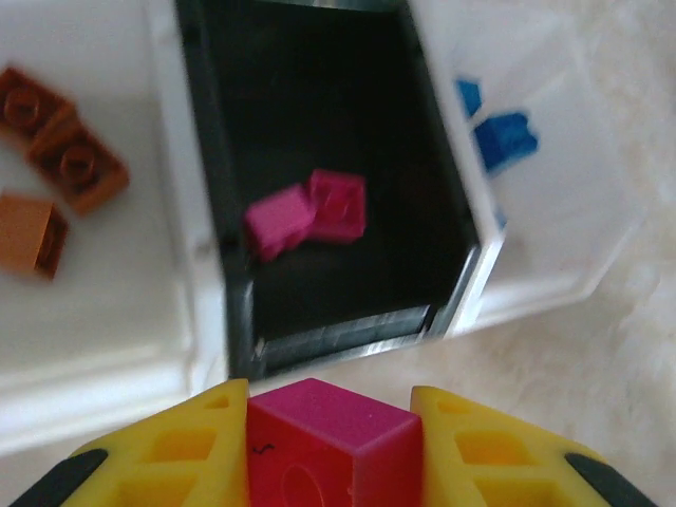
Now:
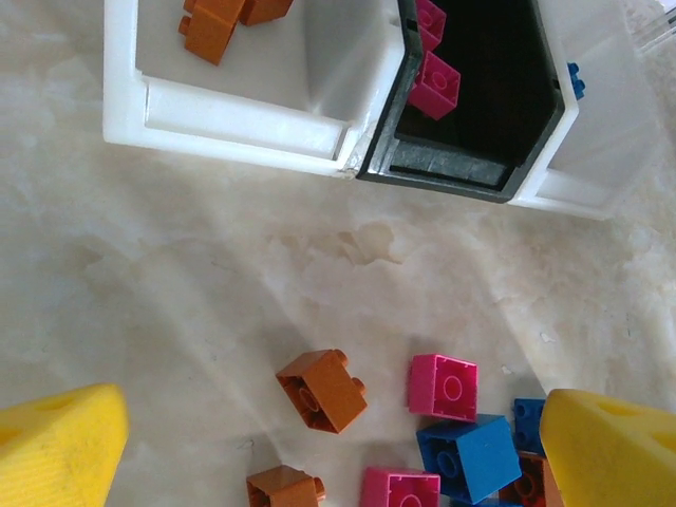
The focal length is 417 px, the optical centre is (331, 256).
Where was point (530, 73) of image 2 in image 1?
[438, 193]
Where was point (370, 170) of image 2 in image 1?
hidden
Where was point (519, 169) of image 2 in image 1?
[442, 311]
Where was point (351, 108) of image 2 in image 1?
[193, 334]
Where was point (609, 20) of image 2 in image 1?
[557, 54]
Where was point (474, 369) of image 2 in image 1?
out of view
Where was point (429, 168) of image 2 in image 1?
[320, 346]
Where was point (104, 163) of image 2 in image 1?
out of view
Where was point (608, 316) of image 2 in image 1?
[602, 399]
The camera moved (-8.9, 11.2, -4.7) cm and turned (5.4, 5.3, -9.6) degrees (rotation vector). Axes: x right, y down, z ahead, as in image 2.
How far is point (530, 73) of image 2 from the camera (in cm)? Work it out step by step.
Same point in image 1: (438, 193)
Lens distortion: small
With the camera's turn undone = (438, 193) rotated by (-5.4, -5.3, 9.6) degrees = (403, 248)
Disparity in y = 248 - 73 = 175 px
Pixels from centre = 248 - 256 = -8 px
Depth = (focal length × move down - pixels from centre × move ahead) / disparity = (417 × 11.2 - (-8) × (-4.7)) / 175 = (4670.4 - 37.6) / 175 = 4632.8 / 175 = 26.5 cm
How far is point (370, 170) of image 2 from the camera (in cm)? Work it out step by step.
Same point in image 1: hidden, so can't triangulate
Estimated depth ≈ 22.1 cm
